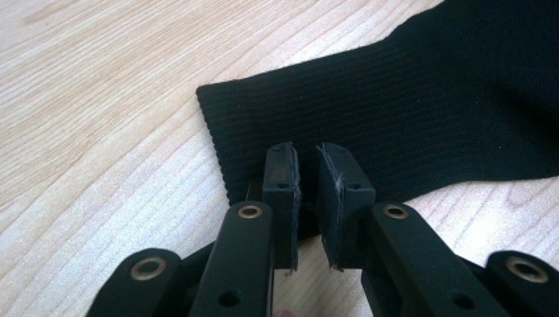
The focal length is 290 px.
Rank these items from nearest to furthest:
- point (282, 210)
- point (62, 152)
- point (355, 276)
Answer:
1. point (282, 210)
2. point (355, 276)
3. point (62, 152)

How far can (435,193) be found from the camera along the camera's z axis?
111 millimetres

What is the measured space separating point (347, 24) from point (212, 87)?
0.078 metres

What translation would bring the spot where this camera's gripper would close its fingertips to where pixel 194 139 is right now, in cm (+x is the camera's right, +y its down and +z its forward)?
(-4.6, -1.6, 1.0)

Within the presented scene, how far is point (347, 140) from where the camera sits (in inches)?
4.08

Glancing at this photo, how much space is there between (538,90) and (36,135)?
0.725 ft

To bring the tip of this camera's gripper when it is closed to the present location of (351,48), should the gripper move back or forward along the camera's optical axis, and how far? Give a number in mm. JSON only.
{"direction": "forward", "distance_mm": 25}

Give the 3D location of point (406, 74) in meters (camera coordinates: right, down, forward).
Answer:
(0.053, -0.035, 0.118)

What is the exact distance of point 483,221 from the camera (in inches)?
4.20

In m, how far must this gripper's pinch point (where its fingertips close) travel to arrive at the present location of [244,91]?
0.042

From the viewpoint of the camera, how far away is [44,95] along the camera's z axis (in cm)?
13.5

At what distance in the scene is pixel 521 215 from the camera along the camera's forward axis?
107 millimetres

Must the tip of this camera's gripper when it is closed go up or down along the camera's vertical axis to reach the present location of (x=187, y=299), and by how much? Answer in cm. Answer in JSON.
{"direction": "down", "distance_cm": 2.2}

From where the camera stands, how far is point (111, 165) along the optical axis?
12.0cm

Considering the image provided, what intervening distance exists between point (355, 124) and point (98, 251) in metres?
0.108

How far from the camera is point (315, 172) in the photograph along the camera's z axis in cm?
10.0

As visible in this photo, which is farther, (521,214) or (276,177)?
(521,214)

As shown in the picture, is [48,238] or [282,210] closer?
[282,210]

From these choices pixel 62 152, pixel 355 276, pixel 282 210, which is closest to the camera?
pixel 282 210

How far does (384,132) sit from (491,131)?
5.2 centimetres

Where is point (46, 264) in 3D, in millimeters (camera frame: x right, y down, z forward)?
(-87, 40, 106)

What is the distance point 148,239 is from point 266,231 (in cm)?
6.7

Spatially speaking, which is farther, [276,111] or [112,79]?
[112,79]

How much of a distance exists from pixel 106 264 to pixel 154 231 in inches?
0.81

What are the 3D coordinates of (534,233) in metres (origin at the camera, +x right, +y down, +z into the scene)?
(0.094, 0.027, 0.104)

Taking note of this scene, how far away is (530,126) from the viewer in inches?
4.41

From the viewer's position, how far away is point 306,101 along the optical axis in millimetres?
111
